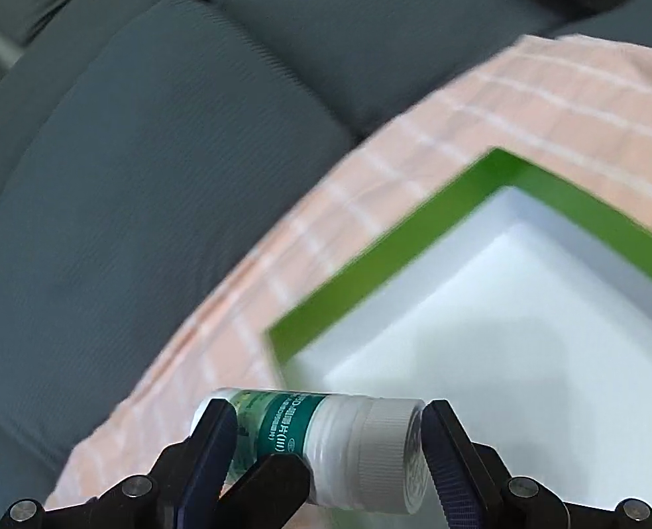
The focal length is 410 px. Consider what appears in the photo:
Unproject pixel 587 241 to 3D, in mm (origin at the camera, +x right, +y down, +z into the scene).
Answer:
(153, -17, 205)

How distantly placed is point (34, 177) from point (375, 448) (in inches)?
19.43

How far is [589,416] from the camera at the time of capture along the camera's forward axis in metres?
0.171

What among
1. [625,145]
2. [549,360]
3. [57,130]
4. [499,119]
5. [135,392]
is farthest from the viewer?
[135,392]

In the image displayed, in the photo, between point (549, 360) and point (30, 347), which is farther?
point (30, 347)

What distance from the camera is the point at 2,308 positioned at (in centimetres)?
41.2

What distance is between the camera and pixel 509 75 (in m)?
0.380

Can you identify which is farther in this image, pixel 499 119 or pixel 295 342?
pixel 499 119

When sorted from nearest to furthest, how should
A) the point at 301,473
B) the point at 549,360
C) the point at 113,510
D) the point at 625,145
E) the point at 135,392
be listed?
the point at 113,510, the point at 301,473, the point at 549,360, the point at 625,145, the point at 135,392

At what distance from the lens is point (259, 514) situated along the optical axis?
8.0cm

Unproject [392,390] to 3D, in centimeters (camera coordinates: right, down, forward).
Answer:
(4.5, 8.4, 26.2)

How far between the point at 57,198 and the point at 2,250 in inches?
4.56

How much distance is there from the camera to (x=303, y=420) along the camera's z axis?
0.106m

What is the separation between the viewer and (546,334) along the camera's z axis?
21.5cm

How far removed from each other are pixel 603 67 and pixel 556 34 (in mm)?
171

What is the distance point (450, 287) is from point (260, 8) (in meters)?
0.392

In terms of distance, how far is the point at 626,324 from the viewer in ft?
0.606

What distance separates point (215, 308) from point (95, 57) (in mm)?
348

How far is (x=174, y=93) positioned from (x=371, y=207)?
0.248 m

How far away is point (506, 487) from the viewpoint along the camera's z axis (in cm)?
6.9

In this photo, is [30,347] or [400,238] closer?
[400,238]

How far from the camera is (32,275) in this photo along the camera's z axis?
40.6cm

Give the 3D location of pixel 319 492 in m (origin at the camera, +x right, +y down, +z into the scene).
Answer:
(-0.002, 0.061, 0.097)
